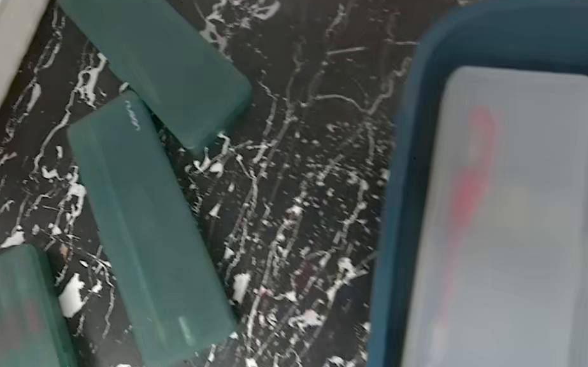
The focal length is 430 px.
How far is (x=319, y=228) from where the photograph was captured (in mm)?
325

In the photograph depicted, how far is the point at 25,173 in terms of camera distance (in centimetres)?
34.3

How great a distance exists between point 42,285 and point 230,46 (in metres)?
0.242

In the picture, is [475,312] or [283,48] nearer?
[475,312]

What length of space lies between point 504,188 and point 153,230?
0.218m

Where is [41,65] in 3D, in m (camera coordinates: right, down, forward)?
(-0.242, -0.107, 0.367)

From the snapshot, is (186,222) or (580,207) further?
(186,222)

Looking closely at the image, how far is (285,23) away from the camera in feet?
1.199

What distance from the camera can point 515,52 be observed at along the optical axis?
0.293 metres

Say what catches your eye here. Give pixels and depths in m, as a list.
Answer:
- white tub [0,65]: 0.326 m
- blue tub [520,23]: 0.279 m

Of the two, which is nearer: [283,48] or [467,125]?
[467,125]

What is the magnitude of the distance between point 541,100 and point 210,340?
0.770 ft

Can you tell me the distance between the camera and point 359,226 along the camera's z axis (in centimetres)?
32.5

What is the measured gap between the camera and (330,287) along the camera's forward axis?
12.40 inches

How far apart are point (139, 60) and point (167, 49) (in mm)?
25

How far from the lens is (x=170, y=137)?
34.5 centimetres

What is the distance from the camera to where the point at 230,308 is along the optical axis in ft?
0.959

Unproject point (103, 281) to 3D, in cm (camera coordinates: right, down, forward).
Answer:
(-15.4, 7.5, 32.1)
